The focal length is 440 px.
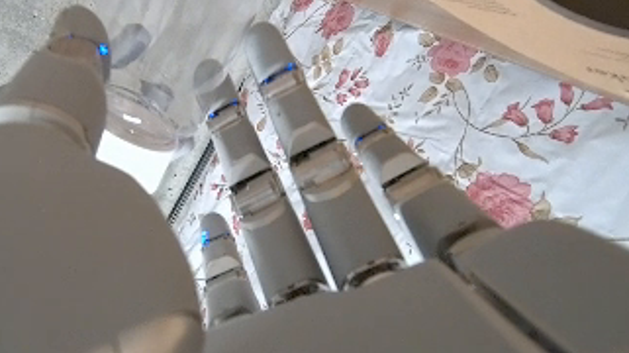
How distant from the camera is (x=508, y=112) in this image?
0.58m

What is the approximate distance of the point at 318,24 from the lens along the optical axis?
77.7cm

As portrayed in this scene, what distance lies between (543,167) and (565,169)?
1.9 centimetres

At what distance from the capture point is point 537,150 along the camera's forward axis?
0.56 meters

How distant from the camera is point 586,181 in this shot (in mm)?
530

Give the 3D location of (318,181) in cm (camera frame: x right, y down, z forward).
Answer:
(0.0, 0.1, 11.6)

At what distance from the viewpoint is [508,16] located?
0.729ft

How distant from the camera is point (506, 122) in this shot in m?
0.58

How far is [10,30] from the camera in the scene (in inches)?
23.95

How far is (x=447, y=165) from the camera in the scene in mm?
614

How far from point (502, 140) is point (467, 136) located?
1.56 inches

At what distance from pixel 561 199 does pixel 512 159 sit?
6.2 cm

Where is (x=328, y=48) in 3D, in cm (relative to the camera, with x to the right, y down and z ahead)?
(1.4, -19.6, 75.9)

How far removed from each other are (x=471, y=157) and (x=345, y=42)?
26.7cm

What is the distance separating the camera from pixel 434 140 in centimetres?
63.2

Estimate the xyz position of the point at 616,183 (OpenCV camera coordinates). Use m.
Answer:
(0.285, 0.008, 0.517)
